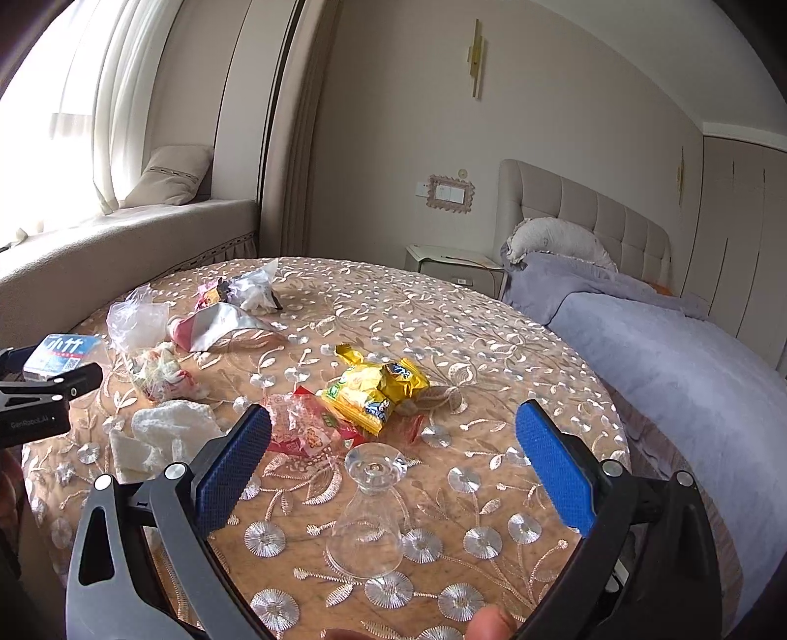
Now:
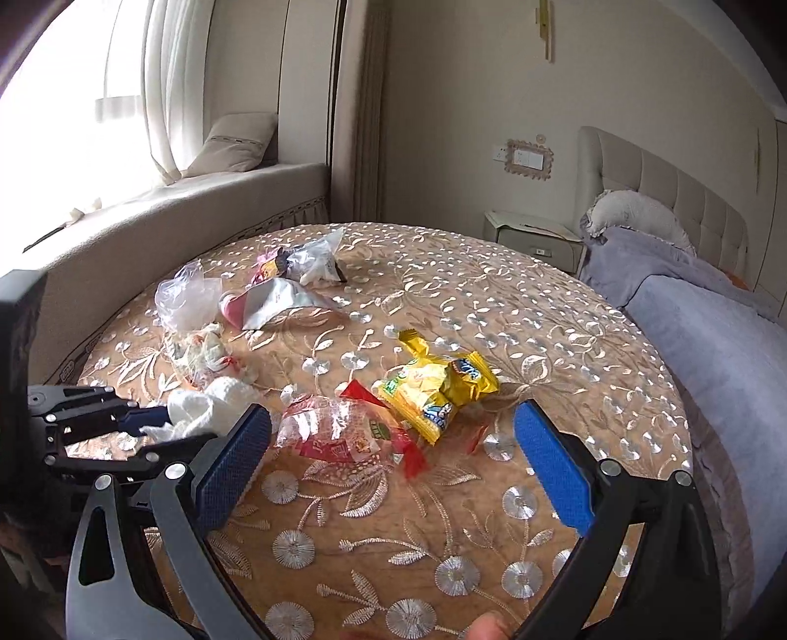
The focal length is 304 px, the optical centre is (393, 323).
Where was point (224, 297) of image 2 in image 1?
[172, 321]
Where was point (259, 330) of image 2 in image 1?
[206, 352]
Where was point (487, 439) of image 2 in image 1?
[425, 431]
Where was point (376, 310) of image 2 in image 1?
[311, 333]
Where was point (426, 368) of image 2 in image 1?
[363, 372]
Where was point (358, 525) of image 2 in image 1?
[321, 511]
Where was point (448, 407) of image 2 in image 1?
[386, 403]
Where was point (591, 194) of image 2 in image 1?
[511, 223]
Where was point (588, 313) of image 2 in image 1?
[507, 327]
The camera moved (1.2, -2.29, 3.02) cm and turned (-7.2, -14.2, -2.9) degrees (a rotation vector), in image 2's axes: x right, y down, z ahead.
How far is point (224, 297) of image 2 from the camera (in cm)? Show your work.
Match in image 1: (172, 321)
Lens distortion: too large to triangulate
Depth: about 29.5 cm
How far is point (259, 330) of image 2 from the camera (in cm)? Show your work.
Match in image 1: (206, 352)
Lens distortion: too large to triangulate
Depth: about 29.3 cm
